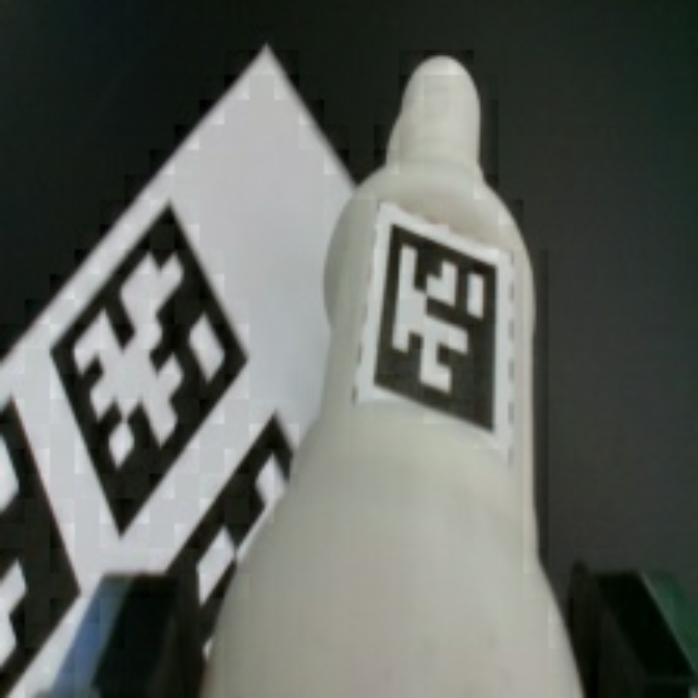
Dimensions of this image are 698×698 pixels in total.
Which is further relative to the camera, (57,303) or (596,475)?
(57,303)

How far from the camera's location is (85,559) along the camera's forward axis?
149 mm

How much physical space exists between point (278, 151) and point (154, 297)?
0.053 meters

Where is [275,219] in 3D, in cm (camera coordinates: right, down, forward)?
(-2.8, -2.5, 17.6)

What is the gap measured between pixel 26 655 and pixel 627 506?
17.8 cm

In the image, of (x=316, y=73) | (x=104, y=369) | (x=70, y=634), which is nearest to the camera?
(x=70, y=634)

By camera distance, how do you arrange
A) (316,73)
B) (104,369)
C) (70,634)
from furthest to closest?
(316,73)
(104,369)
(70,634)

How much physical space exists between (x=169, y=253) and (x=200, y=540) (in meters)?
0.061

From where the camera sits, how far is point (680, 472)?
0.148 metres

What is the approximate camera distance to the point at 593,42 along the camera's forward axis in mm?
191

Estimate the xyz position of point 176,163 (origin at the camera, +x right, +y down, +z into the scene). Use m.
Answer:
(-0.066, -0.038, 0.184)

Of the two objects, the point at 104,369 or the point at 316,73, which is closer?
the point at 104,369

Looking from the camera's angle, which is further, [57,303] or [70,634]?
[57,303]

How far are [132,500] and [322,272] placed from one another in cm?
7.3

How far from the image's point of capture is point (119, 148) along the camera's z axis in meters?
0.187

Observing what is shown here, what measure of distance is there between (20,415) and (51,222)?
4.2 centimetres

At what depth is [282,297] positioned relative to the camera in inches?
6.62

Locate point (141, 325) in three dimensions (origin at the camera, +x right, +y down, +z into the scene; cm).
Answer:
(-7.2, -0.3, 16.8)

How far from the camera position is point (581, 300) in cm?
16.4

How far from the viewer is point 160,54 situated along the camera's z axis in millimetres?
199

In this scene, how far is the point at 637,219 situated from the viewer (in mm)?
170

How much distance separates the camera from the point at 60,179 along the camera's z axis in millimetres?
185
